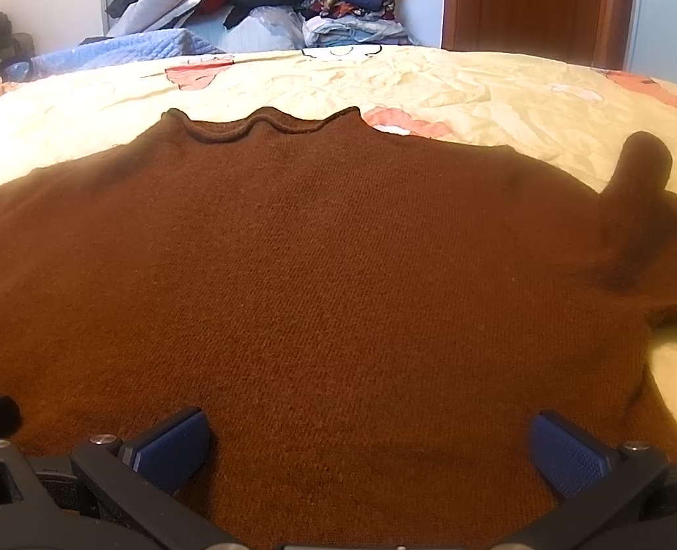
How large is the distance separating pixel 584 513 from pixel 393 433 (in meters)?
0.081

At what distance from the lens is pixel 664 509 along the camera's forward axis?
0.068 metres

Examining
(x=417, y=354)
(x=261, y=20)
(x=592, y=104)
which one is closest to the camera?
(x=417, y=354)

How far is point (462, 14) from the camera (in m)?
2.134

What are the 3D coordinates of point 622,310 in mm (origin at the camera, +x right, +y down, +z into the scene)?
(111, 13, 168)

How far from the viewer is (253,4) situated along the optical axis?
1.747 m

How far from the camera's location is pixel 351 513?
0.118 meters

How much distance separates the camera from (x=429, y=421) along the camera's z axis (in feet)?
0.462

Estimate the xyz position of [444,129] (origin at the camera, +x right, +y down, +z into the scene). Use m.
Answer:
(0.079, -0.112, 0.354)

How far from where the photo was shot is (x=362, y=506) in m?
0.119

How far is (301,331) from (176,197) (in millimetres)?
139

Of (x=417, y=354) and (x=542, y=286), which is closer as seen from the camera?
(x=417, y=354)

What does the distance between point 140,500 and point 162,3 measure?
6.339 feet

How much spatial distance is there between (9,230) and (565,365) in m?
0.304

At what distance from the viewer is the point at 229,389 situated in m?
0.155

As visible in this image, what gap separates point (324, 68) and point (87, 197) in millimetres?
342

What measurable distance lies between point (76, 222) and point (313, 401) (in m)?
0.193

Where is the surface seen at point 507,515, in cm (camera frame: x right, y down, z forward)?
(4.4, 6.4, 11.2)

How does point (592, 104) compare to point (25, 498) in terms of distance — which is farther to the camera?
point (592, 104)

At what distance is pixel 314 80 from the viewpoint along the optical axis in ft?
1.594

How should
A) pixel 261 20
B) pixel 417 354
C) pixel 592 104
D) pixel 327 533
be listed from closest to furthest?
pixel 327 533, pixel 417 354, pixel 592 104, pixel 261 20

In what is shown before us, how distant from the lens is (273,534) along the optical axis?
113mm
